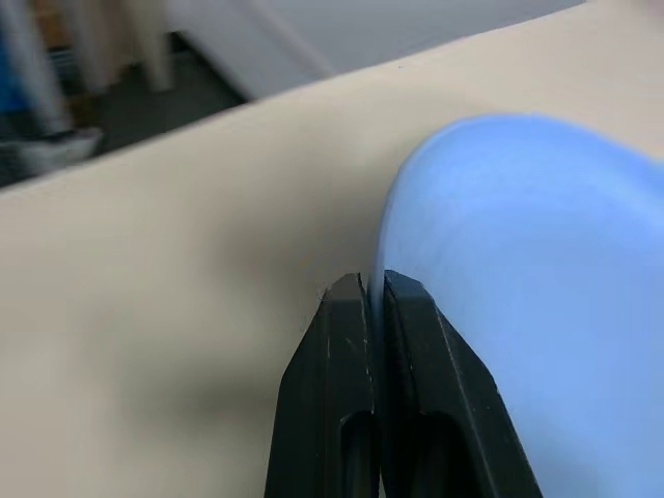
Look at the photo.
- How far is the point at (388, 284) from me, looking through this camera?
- approx. 0.085 metres
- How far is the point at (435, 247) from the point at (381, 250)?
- approx. 0.037 metres
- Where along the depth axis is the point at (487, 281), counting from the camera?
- approx. 0.133 metres
